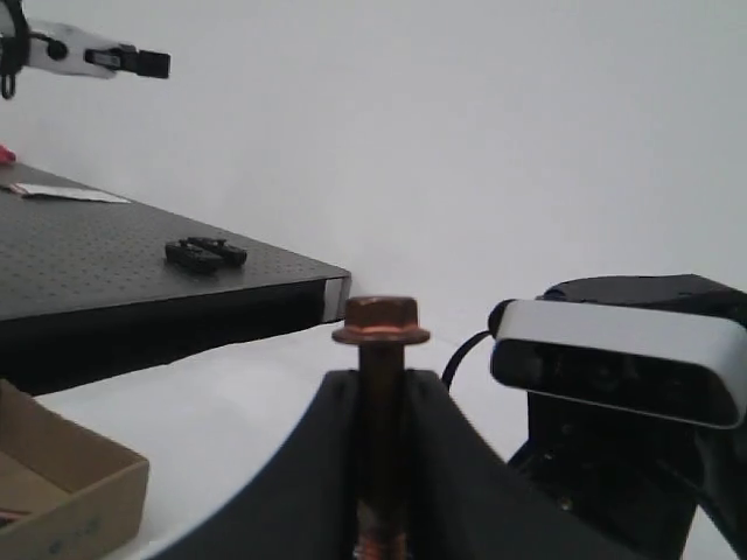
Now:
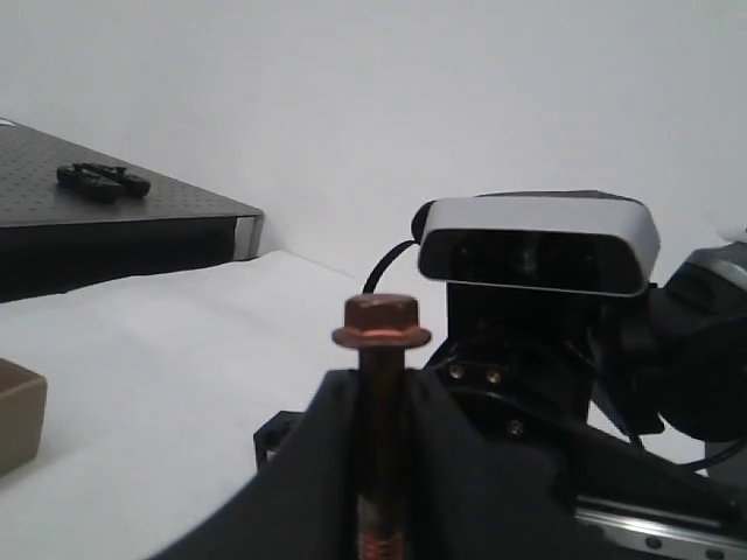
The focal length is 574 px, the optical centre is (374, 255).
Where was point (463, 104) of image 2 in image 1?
[546, 159]
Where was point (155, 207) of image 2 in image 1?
[251, 275]
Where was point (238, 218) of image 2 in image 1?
[327, 280]
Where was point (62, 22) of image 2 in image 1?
[170, 108]
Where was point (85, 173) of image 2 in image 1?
[190, 247]
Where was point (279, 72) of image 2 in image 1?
[362, 140]
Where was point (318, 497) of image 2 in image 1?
on the gripper
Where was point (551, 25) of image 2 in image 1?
[634, 75]
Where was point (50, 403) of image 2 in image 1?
[153, 478]
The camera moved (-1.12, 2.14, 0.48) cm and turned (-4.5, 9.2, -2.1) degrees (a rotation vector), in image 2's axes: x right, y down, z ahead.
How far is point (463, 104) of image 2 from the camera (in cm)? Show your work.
In image 1: (546, 159)
Lens distortion: small
Without the rotation = (546, 159) rotated by (4.5, -9.2, 2.1) degrees = (455, 121)
Parallax in y = 121 - 104 = 17 px
Pixels from centre = 121 - 255 = -134 px
Depth = (focal length × move down - pixels from centre × move ahead) / parallax = (574 × 2.14 - (-134) × 0.48) / 17 = (1228.36 - (-64.32)) / 17 = 1292.68 / 17 = 76.0 cm
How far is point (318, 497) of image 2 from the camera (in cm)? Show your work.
In image 1: it moves with the camera, so can't triangulate
Depth ≈ 7.2 cm
